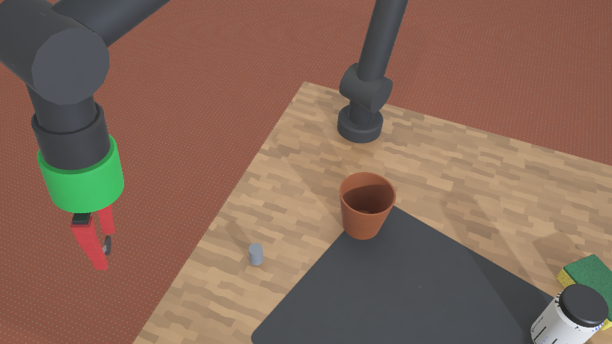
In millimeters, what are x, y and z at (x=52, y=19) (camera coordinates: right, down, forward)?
(-200, -120, 399)

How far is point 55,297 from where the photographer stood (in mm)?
1513

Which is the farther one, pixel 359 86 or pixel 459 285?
pixel 359 86

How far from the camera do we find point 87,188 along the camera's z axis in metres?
0.499

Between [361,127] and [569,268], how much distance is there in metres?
0.427

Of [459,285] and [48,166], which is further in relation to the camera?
[459,285]

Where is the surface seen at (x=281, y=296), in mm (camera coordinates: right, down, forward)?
(-37, 190, 773)

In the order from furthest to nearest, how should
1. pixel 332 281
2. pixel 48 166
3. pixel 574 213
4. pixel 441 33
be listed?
1. pixel 441 33
2. pixel 574 213
3. pixel 332 281
4. pixel 48 166

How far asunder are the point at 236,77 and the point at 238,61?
0.119 metres

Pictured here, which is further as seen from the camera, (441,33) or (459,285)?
(441,33)

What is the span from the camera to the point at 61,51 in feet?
1.304

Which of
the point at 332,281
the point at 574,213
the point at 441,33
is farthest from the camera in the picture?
the point at 441,33

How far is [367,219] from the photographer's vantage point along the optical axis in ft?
2.593

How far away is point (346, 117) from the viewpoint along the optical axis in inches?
39.55

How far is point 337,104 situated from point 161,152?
105.7 centimetres

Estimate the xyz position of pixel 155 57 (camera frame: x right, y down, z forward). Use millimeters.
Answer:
(-694, -528, 2346)

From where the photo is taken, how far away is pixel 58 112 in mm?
444

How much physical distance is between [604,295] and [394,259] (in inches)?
12.16

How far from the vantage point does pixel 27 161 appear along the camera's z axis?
6.162ft

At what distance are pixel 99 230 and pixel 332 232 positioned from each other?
3.633ft

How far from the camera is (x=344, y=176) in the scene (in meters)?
0.947

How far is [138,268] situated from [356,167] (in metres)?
0.941

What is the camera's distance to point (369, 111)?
97.0 centimetres
